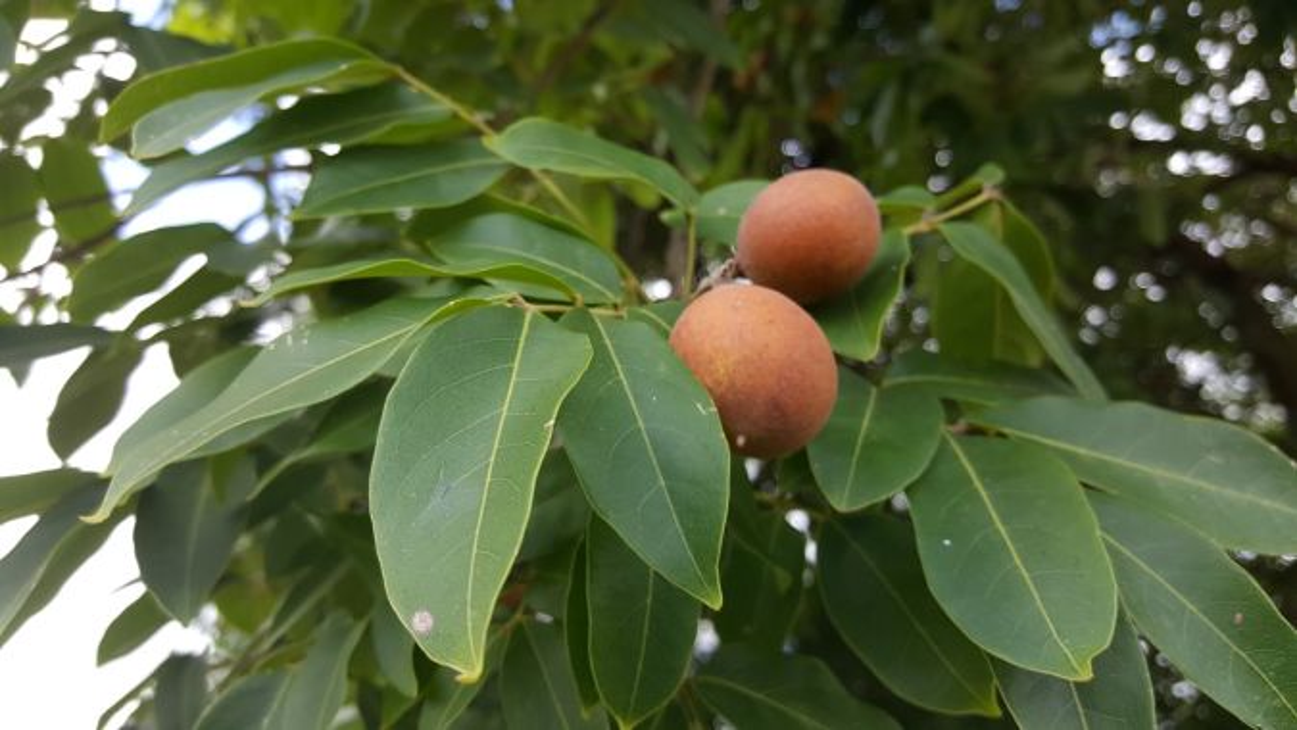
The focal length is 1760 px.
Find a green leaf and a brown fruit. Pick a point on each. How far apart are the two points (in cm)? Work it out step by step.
Green leaf: at (281, 383), depth ~ 32.1 cm
Brown fruit: at (759, 367), depth ~ 33.5 cm
Difference in the image plane ~ 8.8 cm
Depth difference = 33.5 - 32.1 = 1.4 cm
Distance = sqrt(difference in the image plane**2 + depth difference**2) = sqrt(8.8**2 + 1.4**2) = 8.9 cm
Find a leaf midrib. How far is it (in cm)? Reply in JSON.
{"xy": [487, 488], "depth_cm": 29.2}
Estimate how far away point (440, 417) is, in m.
0.307
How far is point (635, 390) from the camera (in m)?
0.325
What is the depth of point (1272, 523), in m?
0.358
